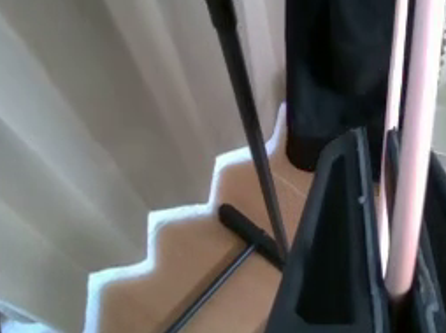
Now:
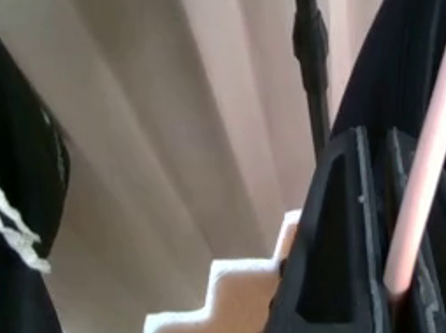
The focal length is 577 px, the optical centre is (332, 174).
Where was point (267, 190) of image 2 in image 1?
[193, 135]
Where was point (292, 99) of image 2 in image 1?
[209, 41]
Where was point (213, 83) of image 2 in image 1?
[122, 29]
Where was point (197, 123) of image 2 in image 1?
[112, 73]
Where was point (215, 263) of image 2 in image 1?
[152, 215]
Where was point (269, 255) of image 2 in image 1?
[204, 199]
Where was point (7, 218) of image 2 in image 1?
out of view
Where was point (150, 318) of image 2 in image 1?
[92, 276]
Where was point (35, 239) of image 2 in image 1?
out of view
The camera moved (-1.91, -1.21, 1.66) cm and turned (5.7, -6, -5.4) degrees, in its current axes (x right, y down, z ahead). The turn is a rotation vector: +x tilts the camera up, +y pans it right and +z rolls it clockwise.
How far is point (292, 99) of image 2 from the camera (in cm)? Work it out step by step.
In image 1: (209, 41)
Lens distortion: small
Without the rotation = (209, 41) rotated by (-5.7, 6, 5.4) degrees = (283, 94)
Disparity in x = 283 − 292 = -9 px, too small to triangulate
Depth ≈ 106.0 cm
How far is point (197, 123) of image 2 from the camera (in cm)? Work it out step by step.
In image 1: (112, 73)
Lens distortion: small
Without the rotation = (112, 73) rotated by (-5.7, 6, 5.4) degrees = (188, 117)
Disparity in x = 188 − 197 = -9 px, too small to triangulate
Depth ≈ 89.2 cm
